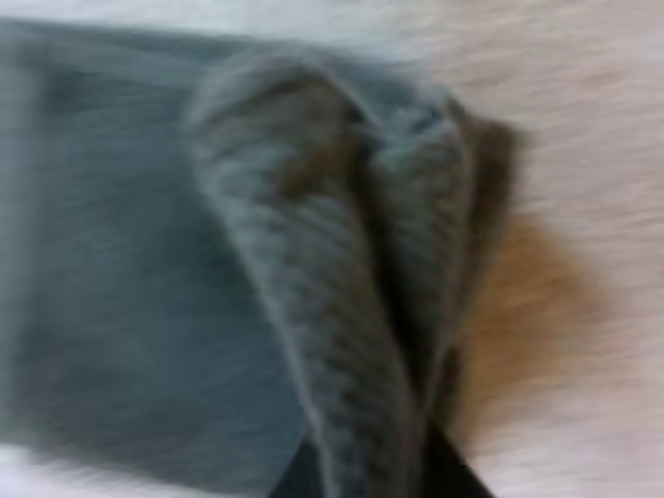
Please report the distance between the lens and pixel 46,167. Report lengths in metres. Tell me briefly.
Answer: Maybe 0.170 m.
Along the camera's depth axis, how much farther is pixel 575,98 than pixel 91,72? Report lengths in metres. Tell me briefly.
Answer: Approximately 0.038 m.
How far does pixel 117,429 lie from the point of view of this shot? Report lengths in metres. Tell me briefly.
Answer: It's roughly 0.186 m from the lens.
For this image, determine the depth of pixel 582,116. Report lengths in metres. Tell me briefly.
Answer: It's 0.203 m away.
